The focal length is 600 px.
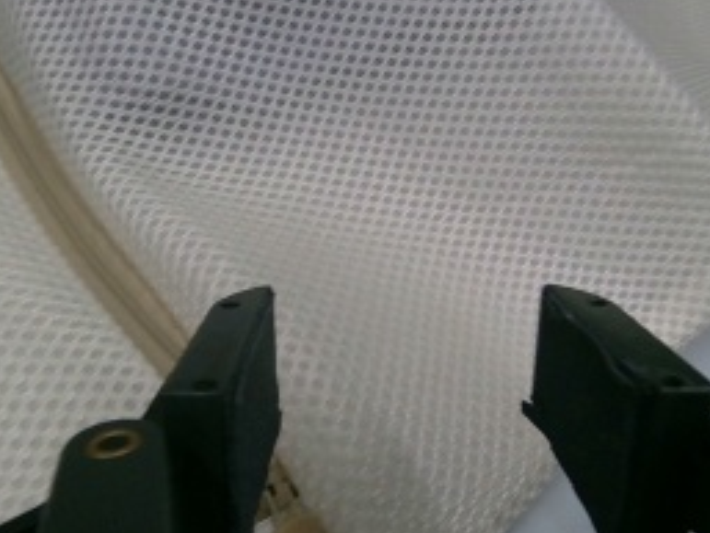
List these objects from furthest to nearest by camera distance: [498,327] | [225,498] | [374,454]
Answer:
[498,327] → [374,454] → [225,498]

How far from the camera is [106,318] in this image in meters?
0.16

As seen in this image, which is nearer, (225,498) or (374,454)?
(225,498)

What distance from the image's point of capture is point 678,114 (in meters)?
0.20

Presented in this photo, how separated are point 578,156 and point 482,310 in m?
0.07

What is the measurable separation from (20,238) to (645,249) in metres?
0.20

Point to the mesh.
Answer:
[393,136]

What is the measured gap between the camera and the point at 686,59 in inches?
11.85

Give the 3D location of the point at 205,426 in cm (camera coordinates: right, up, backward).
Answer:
(-1.8, -1.9, -7.0)

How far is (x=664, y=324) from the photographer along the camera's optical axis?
0.639 feet

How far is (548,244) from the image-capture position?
0.20 meters

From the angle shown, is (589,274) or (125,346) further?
(589,274)

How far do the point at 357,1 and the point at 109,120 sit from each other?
3.59 inches

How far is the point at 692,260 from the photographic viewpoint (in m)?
0.20

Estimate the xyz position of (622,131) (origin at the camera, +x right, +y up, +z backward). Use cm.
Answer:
(9.0, 4.5, -20.2)

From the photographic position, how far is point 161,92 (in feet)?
0.65

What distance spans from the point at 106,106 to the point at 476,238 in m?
0.13

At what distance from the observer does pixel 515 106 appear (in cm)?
21.0
